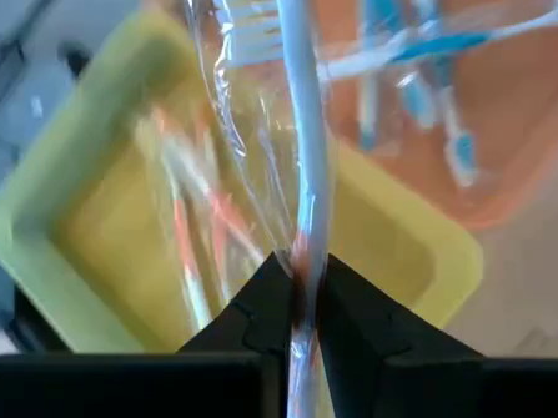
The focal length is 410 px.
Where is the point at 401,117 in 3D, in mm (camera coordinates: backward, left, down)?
(-256, -76, -57)

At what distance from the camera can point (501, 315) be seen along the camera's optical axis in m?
0.24

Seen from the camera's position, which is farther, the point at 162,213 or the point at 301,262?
the point at 162,213

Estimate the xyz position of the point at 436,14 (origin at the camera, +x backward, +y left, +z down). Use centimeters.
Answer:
(-26.4, -10.2, -12.7)

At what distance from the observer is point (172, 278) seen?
11.14 inches

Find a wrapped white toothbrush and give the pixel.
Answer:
(303, 142)

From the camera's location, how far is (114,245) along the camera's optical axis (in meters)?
0.30

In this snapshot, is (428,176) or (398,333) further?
(428,176)

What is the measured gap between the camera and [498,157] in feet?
0.82

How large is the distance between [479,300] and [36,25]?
178.0 centimetres

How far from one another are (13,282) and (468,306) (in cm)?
31.0

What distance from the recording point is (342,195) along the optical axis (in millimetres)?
267

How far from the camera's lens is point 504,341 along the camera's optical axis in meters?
0.24

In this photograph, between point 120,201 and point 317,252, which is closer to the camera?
point 317,252

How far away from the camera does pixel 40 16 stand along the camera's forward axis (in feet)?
4.87

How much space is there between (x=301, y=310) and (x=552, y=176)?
8.64 inches

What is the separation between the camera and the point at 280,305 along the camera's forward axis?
0.07m

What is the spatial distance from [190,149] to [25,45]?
63.06 inches
